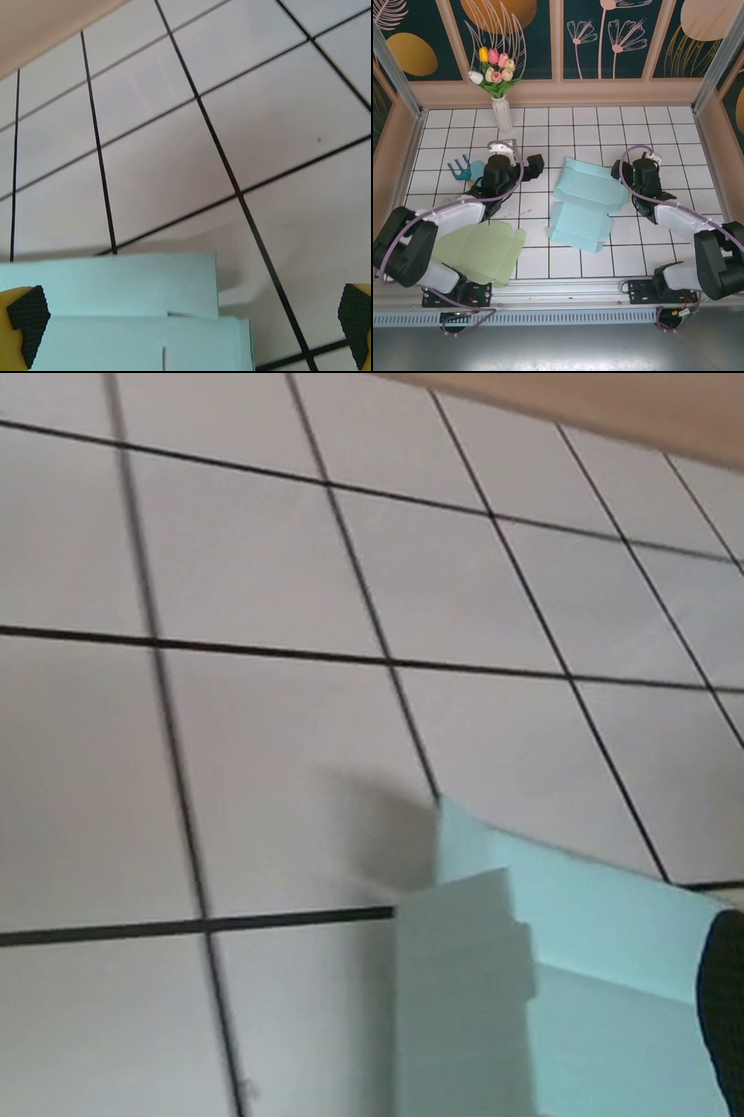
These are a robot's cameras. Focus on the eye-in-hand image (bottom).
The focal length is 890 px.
Do the fingers need to come up or go down in the wrist cam's view to aim at the box near x=568, y=981?
A) up B) down
B) down
How far left or right of the fingertips is the box near x=568, y=981?
A) 0.101m to the right B) 0.101m to the left
A) 0.101m to the right
How far in front of the tool tip does the box near x=568, y=981 sit along the gripper's axis, ignoring sideways offset?
A) 0.580m B) 0.145m C) 0.072m D) 0.290m
B) 0.145m
